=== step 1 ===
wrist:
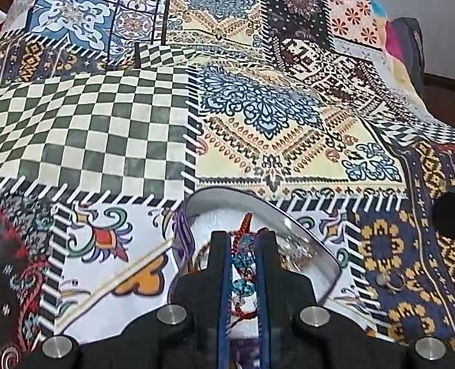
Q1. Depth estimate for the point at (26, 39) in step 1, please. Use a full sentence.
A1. The point at (26, 39) in step 1 lies at roughly 40.0 cm from the camera.

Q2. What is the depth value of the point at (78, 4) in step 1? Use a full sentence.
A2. The camera depth at the point at (78, 4) in step 1 is 47.5 cm.

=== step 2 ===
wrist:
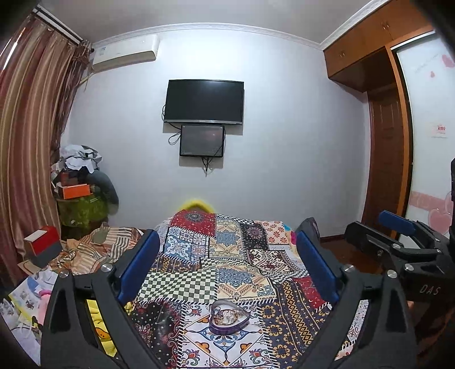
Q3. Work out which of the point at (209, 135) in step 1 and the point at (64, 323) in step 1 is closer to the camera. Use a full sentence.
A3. Out of the point at (209, 135) in step 1 and the point at (64, 323) in step 1, closest to the camera is the point at (64, 323) in step 1.

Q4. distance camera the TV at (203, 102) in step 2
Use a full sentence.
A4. The estimated depth of the TV at (203, 102) in step 2 from the camera is 144.8 cm.

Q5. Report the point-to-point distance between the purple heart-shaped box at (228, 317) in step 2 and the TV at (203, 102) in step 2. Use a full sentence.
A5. Measured in 3D, the distance from the purple heart-shaped box at (228, 317) in step 2 to the TV at (203, 102) in step 2 is 155.1 cm.

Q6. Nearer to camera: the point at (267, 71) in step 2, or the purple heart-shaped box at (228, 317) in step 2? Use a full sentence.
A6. From the camera's viewpoint, the closer of the point at (267, 71) in step 2 and the purple heart-shaped box at (228, 317) in step 2 is the purple heart-shaped box at (228, 317) in step 2.

